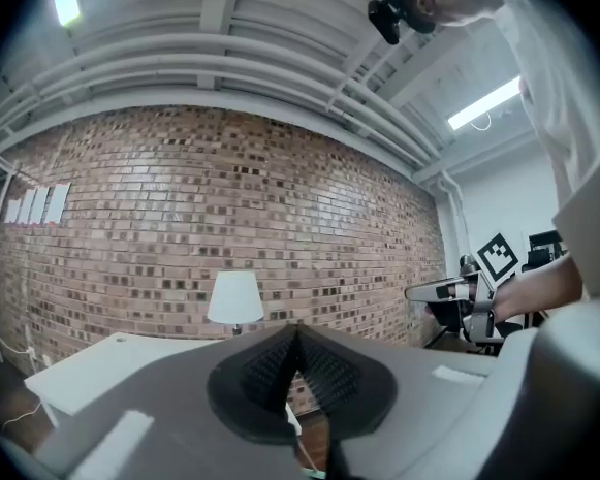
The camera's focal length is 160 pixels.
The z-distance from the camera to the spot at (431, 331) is 5.2 feet.
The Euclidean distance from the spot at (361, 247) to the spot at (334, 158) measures 2.8 feet.
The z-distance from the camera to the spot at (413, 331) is 4.5 feet.
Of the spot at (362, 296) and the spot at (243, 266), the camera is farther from the spot at (362, 296).
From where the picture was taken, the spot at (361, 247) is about 4.1 feet away.
